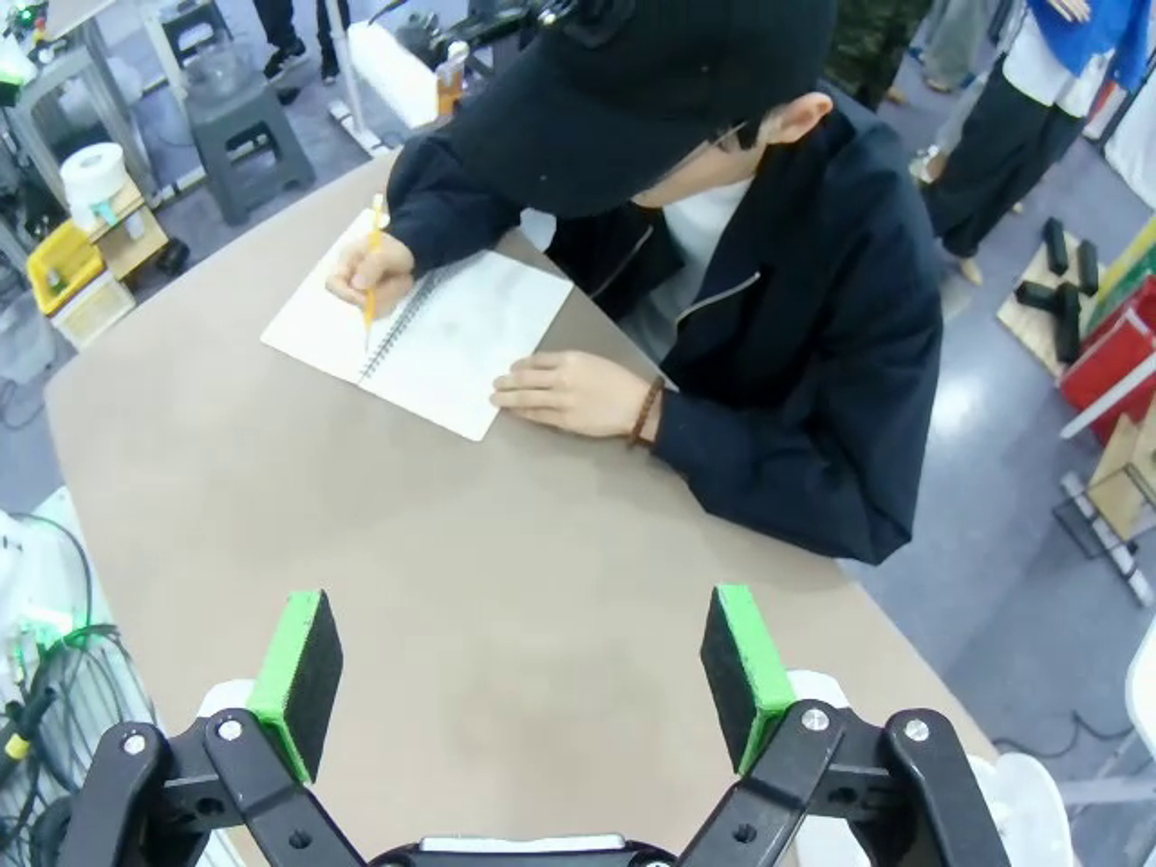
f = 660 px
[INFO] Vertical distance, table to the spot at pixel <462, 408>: 0.00 m
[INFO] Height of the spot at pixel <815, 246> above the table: 0.19 m
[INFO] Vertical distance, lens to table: 0.56 m
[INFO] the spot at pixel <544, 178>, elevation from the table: 0.29 m
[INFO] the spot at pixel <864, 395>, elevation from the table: 0.12 m
